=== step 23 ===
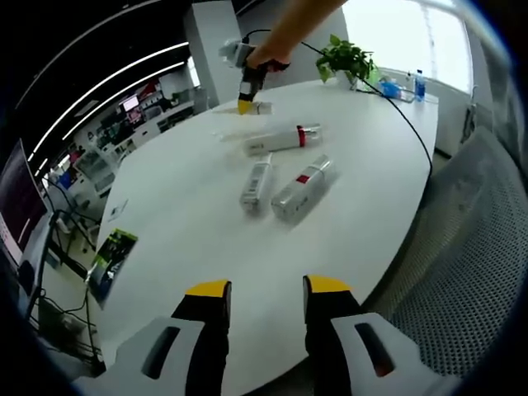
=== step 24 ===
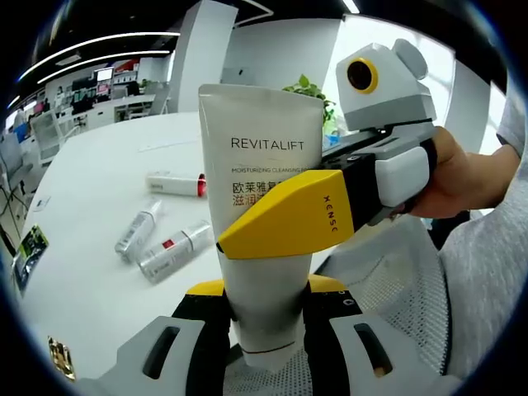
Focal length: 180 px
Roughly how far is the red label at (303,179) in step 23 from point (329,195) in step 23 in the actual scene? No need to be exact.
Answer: Approx. 4 centimeters
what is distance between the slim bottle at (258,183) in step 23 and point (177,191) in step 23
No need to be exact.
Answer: Approx. 19 centimeters
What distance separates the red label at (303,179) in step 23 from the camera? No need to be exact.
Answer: Approx. 22 centimeters
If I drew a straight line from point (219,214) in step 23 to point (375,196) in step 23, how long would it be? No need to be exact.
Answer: Approx. 22 centimeters
